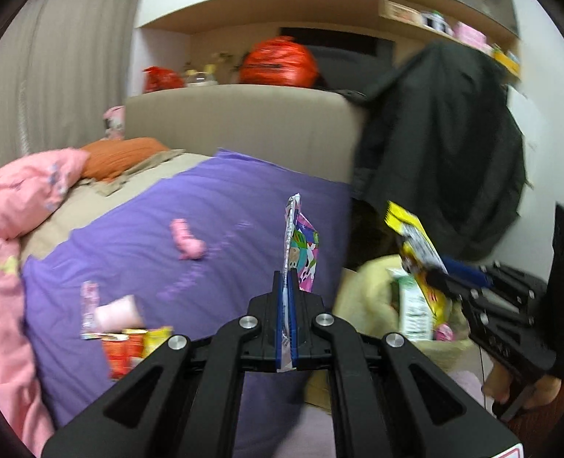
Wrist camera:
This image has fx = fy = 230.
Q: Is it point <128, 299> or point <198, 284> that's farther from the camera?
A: point <198, 284>
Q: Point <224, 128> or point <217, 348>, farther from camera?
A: point <224, 128>
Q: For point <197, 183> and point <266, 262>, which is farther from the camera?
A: point <197, 183>
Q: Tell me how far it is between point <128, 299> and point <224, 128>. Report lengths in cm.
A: 84.3 cm
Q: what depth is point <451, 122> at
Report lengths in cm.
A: 44.2 cm
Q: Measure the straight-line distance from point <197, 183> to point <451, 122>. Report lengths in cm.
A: 80.2 cm
